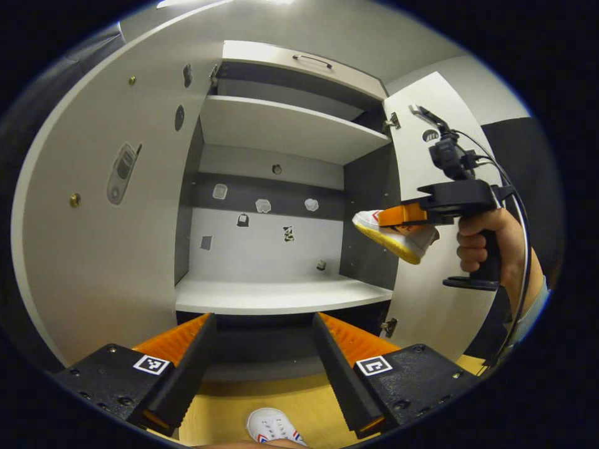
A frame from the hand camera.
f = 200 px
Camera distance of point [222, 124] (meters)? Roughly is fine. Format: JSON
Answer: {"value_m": 0.40}
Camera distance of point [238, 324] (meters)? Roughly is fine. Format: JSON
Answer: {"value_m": 0.49}
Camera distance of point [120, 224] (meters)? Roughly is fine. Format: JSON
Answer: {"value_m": 0.09}
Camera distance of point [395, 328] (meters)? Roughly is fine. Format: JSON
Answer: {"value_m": 0.35}
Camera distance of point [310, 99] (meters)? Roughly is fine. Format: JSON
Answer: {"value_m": 0.49}
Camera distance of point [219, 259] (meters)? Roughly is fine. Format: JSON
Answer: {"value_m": 0.51}
